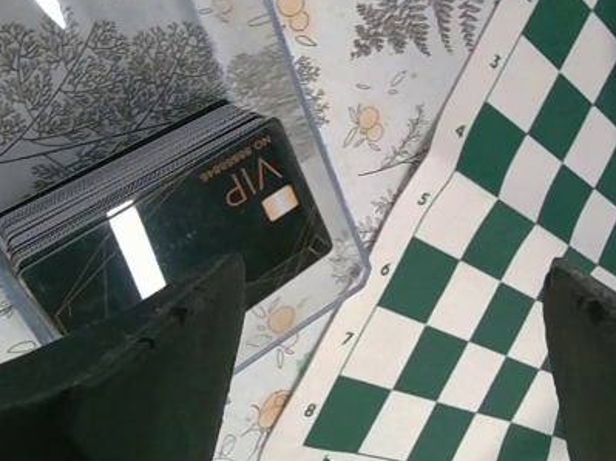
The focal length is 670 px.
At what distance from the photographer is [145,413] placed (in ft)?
0.32

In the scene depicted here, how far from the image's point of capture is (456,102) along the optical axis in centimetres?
29.9

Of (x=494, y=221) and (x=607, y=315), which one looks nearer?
(x=607, y=315)

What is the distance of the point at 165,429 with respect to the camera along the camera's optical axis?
10.5 cm

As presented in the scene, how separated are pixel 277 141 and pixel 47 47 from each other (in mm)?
77

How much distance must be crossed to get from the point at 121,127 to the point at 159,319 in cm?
14.3

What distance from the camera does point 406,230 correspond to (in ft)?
1.02

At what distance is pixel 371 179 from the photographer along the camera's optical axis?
292mm

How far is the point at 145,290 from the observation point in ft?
0.68

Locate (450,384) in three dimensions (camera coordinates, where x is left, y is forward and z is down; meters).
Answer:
(-0.079, 0.363, 0.084)

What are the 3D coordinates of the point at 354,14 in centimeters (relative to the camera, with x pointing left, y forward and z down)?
(-1.9, 26.1, -8.7)

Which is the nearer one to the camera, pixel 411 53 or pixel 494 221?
pixel 411 53

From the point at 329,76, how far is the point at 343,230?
0.225ft

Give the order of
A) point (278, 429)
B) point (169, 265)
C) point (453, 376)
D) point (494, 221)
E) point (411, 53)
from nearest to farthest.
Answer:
1. point (169, 265)
2. point (411, 53)
3. point (278, 429)
4. point (494, 221)
5. point (453, 376)

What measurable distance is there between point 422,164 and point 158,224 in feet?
0.47

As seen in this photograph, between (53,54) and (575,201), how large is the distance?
28.1 centimetres

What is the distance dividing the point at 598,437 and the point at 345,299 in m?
0.21

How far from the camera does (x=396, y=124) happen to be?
28.8 centimetres

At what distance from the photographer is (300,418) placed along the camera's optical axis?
31.6 cm

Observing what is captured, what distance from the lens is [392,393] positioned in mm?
342

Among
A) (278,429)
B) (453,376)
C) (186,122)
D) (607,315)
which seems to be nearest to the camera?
(607,315)

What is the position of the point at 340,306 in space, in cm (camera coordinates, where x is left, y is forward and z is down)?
(-1.6, 30.6, 3.4)
